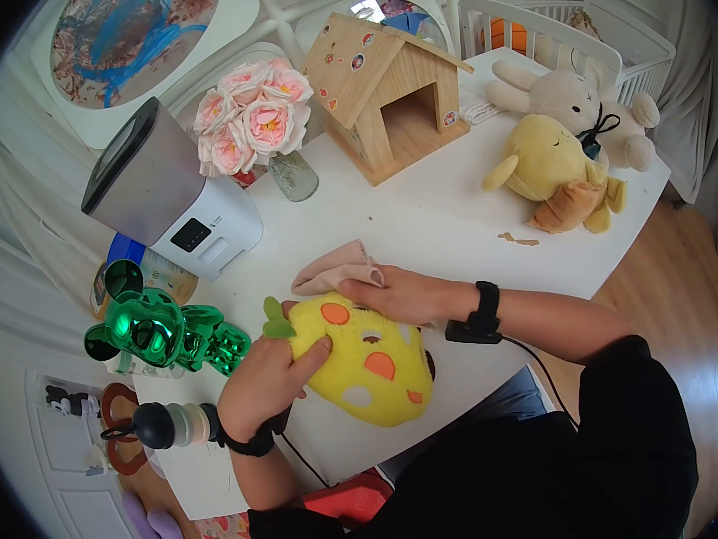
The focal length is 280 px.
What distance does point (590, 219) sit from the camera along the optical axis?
33.2 centimetres

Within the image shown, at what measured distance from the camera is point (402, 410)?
26.3 centimetres

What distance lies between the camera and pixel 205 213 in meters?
0.390

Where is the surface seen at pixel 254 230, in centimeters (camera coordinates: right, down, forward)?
(-19.9, -7.4, 49.7)

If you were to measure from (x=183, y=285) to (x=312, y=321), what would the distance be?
0.388 m

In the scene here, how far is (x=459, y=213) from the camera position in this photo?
16.47 inches

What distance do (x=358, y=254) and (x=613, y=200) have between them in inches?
16.09

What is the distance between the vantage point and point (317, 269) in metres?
0.331

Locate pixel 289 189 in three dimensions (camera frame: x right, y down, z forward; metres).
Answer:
(-0.127, -0.145, 0.477)

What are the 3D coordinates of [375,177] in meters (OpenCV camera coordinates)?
(0.029, -0.163, 0.472)

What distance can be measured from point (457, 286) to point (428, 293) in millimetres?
34

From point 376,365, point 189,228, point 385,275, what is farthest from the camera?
point 189,228

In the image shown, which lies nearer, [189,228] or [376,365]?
[376,365]

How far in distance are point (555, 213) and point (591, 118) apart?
0.772ft

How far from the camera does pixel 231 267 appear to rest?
51.0 centimetres

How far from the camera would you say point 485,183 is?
0.337 m

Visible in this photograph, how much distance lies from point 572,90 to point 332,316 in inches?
20.95

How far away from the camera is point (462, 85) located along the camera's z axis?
502 millimetres

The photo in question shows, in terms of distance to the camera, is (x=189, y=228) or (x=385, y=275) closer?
(x=385, y=275)

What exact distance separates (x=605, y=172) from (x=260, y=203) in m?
0.634

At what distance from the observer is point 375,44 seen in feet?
0.918

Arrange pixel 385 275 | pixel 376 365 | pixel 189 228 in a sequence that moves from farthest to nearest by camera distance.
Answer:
1. pixel 189 228
2. pixel 385 275
3. pixel 376 365
